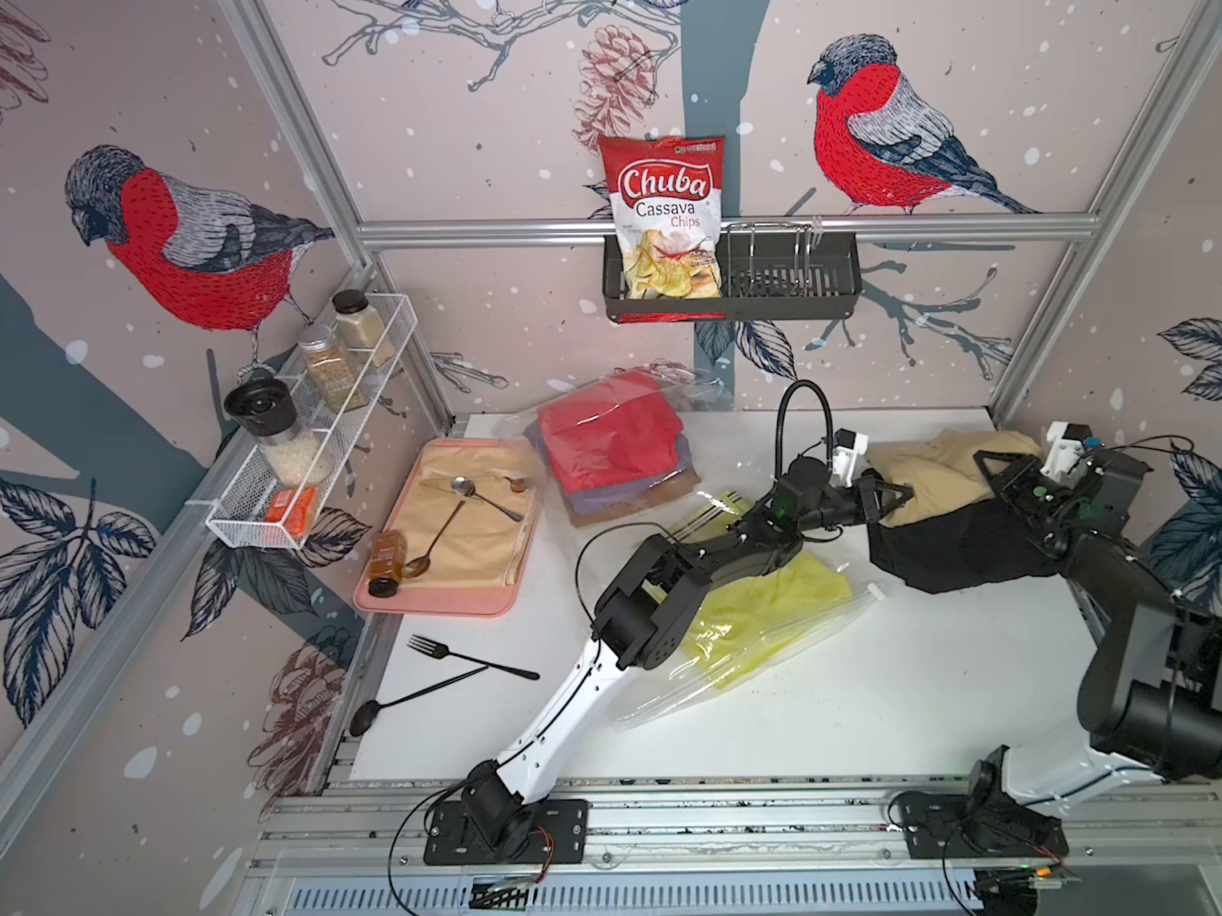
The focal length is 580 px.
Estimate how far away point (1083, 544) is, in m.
0.651
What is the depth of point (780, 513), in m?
0.839
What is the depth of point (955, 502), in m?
0.887
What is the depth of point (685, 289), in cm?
88.6
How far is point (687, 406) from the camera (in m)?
1.263
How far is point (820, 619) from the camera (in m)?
0.879
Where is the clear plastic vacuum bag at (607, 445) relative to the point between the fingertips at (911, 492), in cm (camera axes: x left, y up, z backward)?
49.3, 7.8, -16.1
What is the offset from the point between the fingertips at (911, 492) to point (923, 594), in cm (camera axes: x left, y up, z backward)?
-3.8, -16.9, -4.9
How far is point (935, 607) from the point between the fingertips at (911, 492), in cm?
20.5
